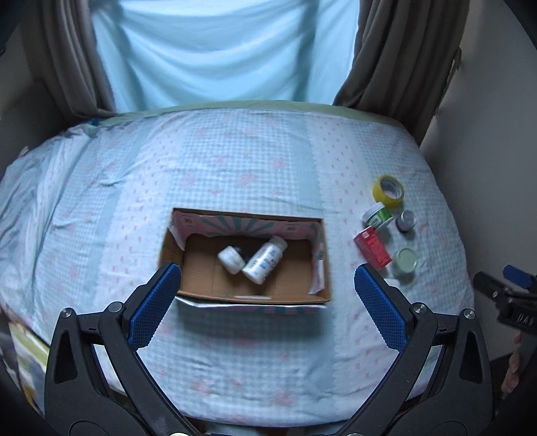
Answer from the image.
the small white jar at (231, 258)_width - 0.041 meters.
farther from lens, the white bottle or the yellow tape roll - The yellow tape roll.
